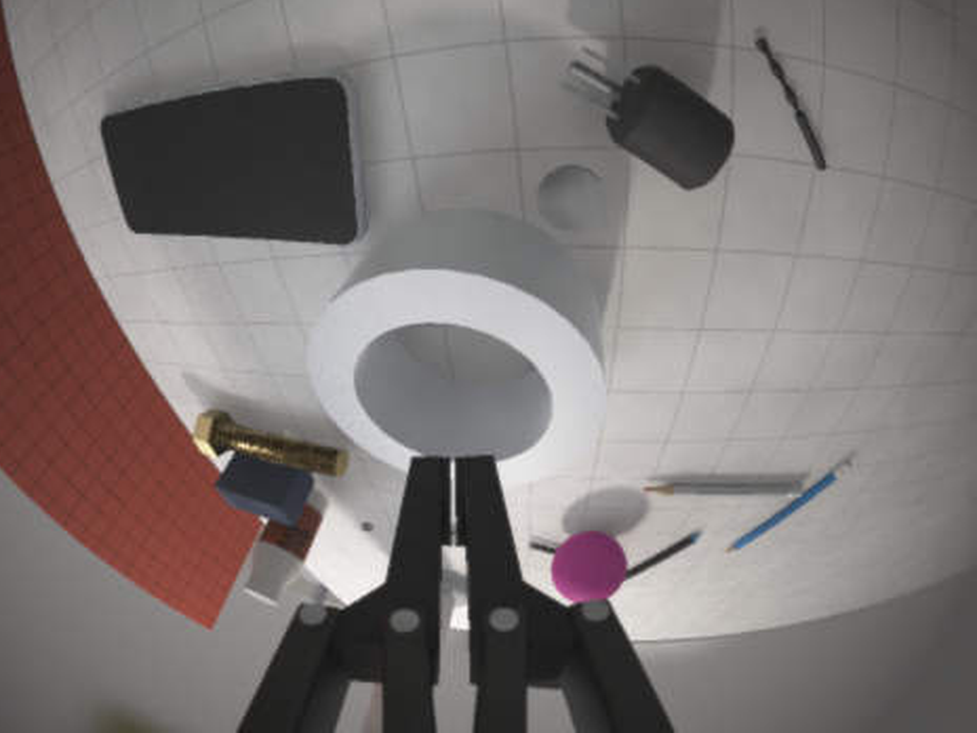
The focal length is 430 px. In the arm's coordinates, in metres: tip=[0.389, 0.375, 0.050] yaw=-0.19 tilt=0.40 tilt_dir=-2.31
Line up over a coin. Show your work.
Coin: pixel (571, 199)
Spot straight below the gripper: (497, 289)
Error right in the picture ≈ 0.026 m
Error up in the picture ≈ 0.045 m
Picture right, in the arm's axes = (cos(yaw), sin(yaw)) = (cos(-0.19), sin(-0.19)) = (0.982, -0.189)
Picture up, in the arm's axes = (-sin(yaw), cos(yaw)) = (0.189, 0.982)
Move = error right · picture right + error up · picture up = 0.026 · (0.982, -0.189) + 0.045 · (0.189, 0.982) = (0.034, 0.039) m
Target = tip + move = (0.389, 0.375) + (0.034, 0.039) = (0.423, 0.414) m
Distance to move = √(0.034² + 0.039²) = 0.052 m
Lined up already (within 0.02 m)? 0.052 ≥ 0.02, so no
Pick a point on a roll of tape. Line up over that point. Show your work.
Roll of tape: pixel (481, 291)
Spot straight below the gripper: (497, 289)
Error right in the picture ≈ -0.001 m
Error up in the picture ≈ 0.030 m
Picture right, in the arm's axes = (cos(yaw), sin(yaw)) = (cos(-0.19), sin(-0.19)) = (0.982, -0.189)
Picture up, in the arm's axes = (-sin(yaw), cos(yaw)) = (0.189, 0.982)
Move = error right · picture right + error up · picture up = -0.001 · (0.982, -0.189) + 0.030 · (0.189, 0.982) = (0.005, 0.030) m
Target = tip + move = (0.389, 0.375) + (0.005, 0.030) = (0.394, 0.405) m
Distance to move = √(0.005² + 0.030²) = 0.030 m
Lined up already (within 0.02 m)? 0.030 ≥ 0.02, so no
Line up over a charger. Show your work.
Charger: pixel (662, 121)
Spot straight below the gripper: (497, 289)
Error right in the picture ≈ 0.045 m
Error up in the picture ≈ 0.082 m
Picture right, in the arm's axes = (cos(yaw), sin(yaw)) = (cos(-0.19), sin(-0.19)) = (0.982, -0.189)
Picture up, in the arm's axes = (-sin(yaw), cos(yaw)) = (0.189, 0.982)
Move = error right · picture right + error up · picture up = 0.045 · (0.982, -0.189) + 0.082 · (0.189, 0.982) = (0.060, 0.072) m
Target = tip + move = (0.389, 0.375) + (0.060, 0.072) = (0.449, 0.447) m
Distance to move = √(0.060² + 0.072²) = 0.094 m
Lined up already (within 0.02 m)? 0.094 ≥ 0.02, so no
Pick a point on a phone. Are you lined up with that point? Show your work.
Phone: pixel (245, 161)
Spot straight below the gripper: (497, 289)
Error right in the picture ≈ -0.104 m
Error up in the picture ≈ 0.058 m
Picture right, in the arm's axes = (cos(yaw), sin(yaw)) = (cos(-0.19), sin(-0.19)) = (0.982, -0.189)
Picture up, in the arm's axes = (-sin(yaw), cos(yaw)) = (0.189, 0.982)
Move = error right · picture right + error up · picture up = -0.104 · (0.982, -0.189) + 0.058 · (0.189, 0.982) = (-0.091, 0.077) m
Target = tip + move = (0.389, 0.375) + (-0.091, 0.077) = (0.298, 0.452) m
Distance to move = √((-0.091)² + 0.077²) = 0.119 m
Lined up (within 0.02 m)? 0.119 ≥ 0.02, so no
